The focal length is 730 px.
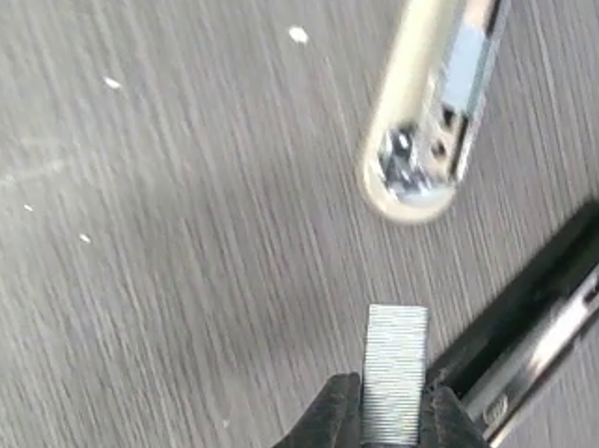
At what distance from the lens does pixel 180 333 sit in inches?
9.81

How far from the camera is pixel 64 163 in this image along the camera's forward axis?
0.243m

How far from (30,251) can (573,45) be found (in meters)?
0.206

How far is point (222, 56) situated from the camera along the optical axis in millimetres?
252

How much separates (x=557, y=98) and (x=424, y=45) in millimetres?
59

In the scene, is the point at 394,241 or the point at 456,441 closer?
the point at 456,441

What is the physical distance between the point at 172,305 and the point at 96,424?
0.046 metres

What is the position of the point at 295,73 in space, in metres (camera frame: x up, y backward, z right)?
(0.050, -0.257, 0.000)

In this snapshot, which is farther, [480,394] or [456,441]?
[480,394]

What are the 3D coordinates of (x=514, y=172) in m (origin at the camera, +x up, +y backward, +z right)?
(0.020, -0.272, 0.081)

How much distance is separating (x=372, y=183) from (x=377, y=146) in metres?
0.013

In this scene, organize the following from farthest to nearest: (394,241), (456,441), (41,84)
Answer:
(394,241)
(41,84)
(456,441)

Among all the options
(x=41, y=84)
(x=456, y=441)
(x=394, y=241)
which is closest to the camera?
(x=456, y=441)

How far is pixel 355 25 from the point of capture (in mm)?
261

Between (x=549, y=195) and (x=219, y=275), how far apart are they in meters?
0.128

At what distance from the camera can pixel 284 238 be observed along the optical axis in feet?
0.839

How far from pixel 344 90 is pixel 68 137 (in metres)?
0.091

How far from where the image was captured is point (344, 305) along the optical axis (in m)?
0.260

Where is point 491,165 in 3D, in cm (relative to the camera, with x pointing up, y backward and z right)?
(2.2, -27.0, 7.2)

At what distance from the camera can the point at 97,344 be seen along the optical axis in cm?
24.5

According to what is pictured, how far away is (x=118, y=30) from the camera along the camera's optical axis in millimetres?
247

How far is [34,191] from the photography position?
24.2 cm
